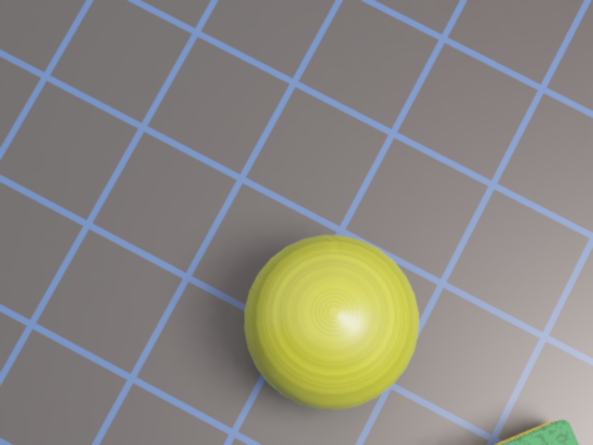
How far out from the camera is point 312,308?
0.544m

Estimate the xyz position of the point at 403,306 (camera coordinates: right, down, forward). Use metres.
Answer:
(0.042, 0.033, 0.557)

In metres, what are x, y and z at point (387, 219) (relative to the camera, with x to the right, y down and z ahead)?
(0.040, -0.001, 0.622)

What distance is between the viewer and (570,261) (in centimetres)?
61.9

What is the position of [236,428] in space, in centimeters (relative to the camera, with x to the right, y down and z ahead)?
(-2.6, 8.9, 60.5)

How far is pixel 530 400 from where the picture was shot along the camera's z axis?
0.608 metres

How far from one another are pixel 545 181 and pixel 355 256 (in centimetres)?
11.6

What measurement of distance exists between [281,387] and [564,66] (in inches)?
7.88

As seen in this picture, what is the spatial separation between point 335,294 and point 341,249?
0.022m

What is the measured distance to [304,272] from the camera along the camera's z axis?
0.551 m

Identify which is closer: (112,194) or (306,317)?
(306,317)

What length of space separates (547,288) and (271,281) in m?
0.134

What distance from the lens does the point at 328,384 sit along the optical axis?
0.550 meters

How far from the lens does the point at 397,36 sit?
637 mm

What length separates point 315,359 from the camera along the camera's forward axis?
1.787ft

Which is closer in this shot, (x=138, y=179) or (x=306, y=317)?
(x=306, y=317)

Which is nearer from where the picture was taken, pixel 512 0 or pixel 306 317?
pixel 306 317

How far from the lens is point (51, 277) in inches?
24.26

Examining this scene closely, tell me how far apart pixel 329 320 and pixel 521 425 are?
0.117 m

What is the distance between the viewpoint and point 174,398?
60.7cm

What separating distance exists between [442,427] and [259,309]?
10.6 centimetres
